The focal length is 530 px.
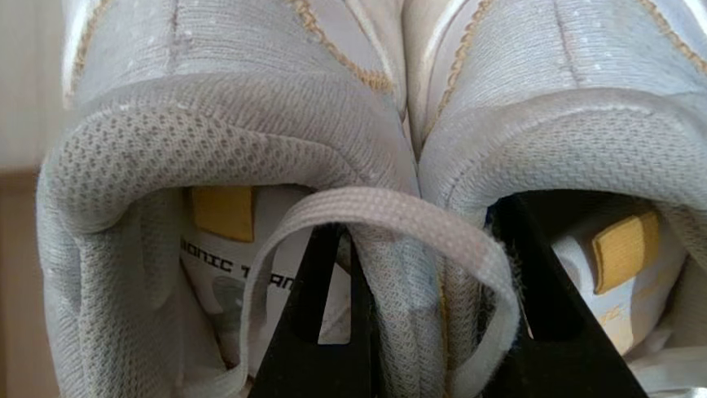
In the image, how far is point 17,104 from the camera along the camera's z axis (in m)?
0.561

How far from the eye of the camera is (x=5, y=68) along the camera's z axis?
0.565m

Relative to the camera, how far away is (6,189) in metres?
0.540

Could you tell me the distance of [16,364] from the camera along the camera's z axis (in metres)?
0.559

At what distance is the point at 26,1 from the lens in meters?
0.564
